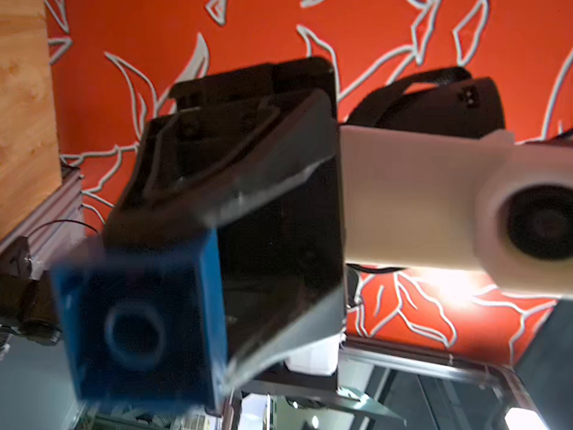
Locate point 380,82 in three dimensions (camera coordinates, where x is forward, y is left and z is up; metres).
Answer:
(0.690, -0.136, 0.196)

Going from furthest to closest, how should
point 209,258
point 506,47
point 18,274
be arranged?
1. point 506,47
2. point 18,274
3. point 209,258

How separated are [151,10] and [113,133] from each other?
0.702ft

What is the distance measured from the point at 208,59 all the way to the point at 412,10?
0.31 meters

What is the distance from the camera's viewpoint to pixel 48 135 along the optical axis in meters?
0.58

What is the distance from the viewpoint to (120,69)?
65.5 centimetres

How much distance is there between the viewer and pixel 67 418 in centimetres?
81.6

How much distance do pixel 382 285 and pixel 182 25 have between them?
0.59 m

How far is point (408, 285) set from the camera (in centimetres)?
85.7

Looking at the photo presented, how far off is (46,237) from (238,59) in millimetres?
431

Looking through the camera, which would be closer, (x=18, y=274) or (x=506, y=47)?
(x=18, y=274)

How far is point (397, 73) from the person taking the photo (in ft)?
2.25

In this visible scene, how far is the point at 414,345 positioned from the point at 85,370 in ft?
3.00

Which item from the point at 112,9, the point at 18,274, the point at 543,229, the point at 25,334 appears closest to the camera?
the point at 543,229

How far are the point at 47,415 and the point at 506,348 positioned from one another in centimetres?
92.7

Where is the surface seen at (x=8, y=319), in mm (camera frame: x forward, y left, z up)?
(451, 361, -129)

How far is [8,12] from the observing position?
0.45m

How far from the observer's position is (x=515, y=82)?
0.69 m

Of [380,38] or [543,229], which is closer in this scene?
[543,229]

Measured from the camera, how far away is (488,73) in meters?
0.69

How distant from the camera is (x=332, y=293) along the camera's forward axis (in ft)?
0.54

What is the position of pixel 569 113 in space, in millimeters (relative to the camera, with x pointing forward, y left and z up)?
(713, -399, 139)

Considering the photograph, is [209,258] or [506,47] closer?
[209,258]
